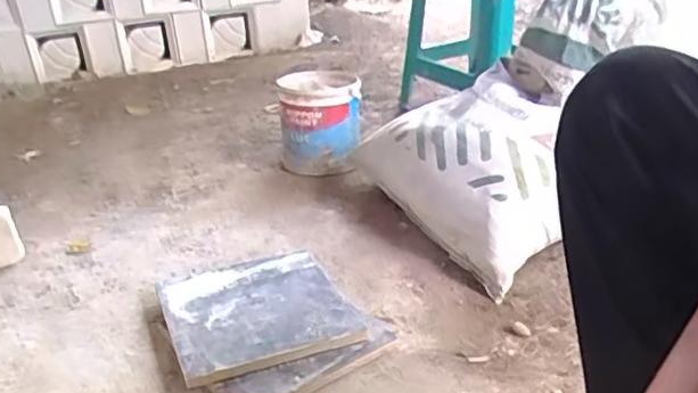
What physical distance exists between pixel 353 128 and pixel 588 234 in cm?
87.8

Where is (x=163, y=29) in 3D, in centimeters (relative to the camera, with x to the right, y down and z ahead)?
(-59.6, -53.7, 209.0)

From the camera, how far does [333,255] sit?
1.093 meters

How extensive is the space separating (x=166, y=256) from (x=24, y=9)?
108.8 centimetres

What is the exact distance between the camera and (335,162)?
1.398 meters

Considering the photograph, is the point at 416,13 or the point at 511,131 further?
the point at 416,13

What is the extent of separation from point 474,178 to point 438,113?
0.589 feet

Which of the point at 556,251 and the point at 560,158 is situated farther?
the point at 556,251

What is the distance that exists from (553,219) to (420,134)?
0.263 m

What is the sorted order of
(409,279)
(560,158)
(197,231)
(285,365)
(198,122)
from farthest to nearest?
(198,122), (197,231), (409,279), (285,365), (560,158)

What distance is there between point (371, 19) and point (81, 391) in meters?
2.345

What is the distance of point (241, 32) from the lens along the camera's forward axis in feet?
8.116

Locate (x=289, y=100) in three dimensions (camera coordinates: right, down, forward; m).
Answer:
(-0.123, -0.198, 1.348)

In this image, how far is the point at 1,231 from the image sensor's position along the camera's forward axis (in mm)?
1014

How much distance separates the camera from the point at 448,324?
948 mm

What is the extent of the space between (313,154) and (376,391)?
0.664 metres

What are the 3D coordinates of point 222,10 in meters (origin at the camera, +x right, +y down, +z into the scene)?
(-0.448, -0.658, 2.309)

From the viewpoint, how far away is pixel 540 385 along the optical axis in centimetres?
82.3

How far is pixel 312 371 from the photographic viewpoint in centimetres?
82.5

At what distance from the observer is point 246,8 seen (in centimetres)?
244.4

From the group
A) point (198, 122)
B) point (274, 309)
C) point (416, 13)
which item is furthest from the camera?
point (416, 13)

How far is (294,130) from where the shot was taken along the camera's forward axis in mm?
1349

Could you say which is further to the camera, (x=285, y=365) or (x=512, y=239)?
(x=512, y=239)
